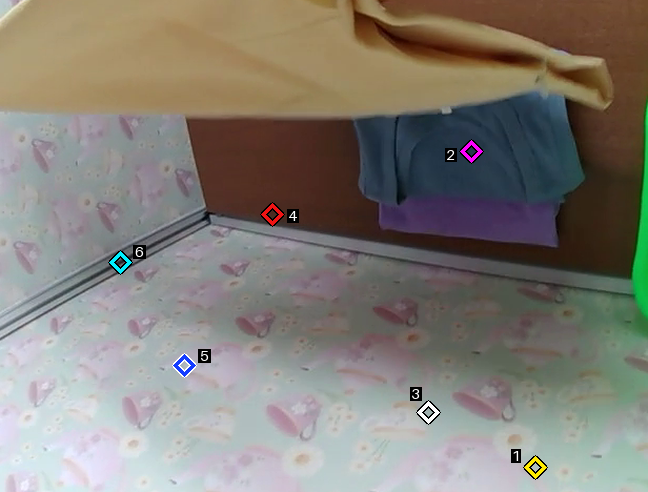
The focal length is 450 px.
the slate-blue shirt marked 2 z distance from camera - 46.5 cm
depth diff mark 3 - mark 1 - 9.2 cm
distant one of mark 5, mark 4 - mark 4
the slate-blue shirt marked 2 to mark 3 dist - 28.0 cm
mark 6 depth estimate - 83.3 cm
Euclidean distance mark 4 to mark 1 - 59.7 cm
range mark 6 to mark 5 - 40.1 cm
